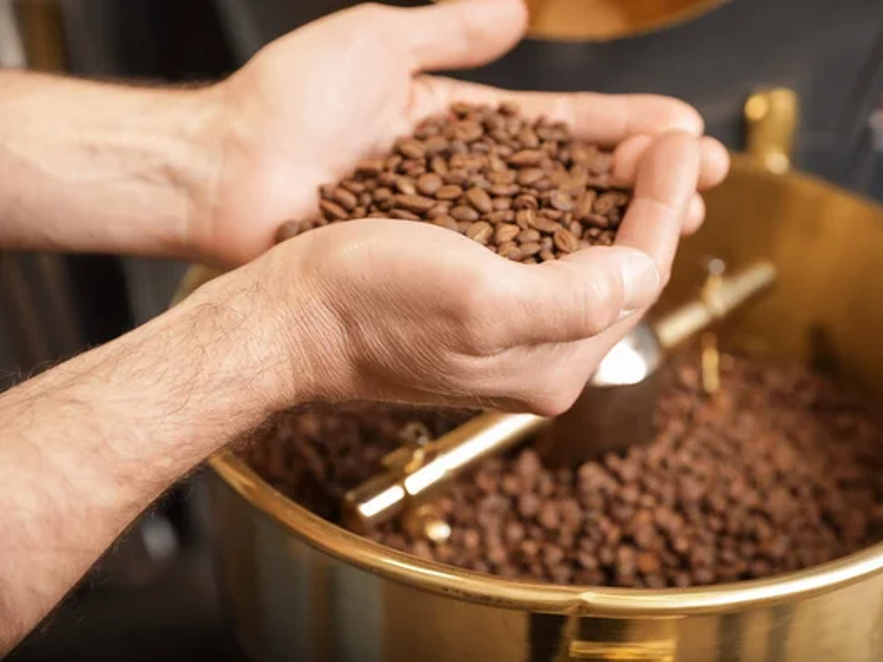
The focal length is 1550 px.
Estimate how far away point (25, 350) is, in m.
0.903
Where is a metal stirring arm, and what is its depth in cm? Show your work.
Pixel: (512, 430)
Endpoints: (341, 520), (773, 269)
Span in the image = √((773 − 341)² + (520 − 269)²) = 500 px
Physical span ≈ 21.5 cm
Depth = focal length × physical span ÷ span in the image = 1550 × 21.5 ÷ 500 = 66.7 cm
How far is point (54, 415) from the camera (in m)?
0.574
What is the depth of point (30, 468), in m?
0.558
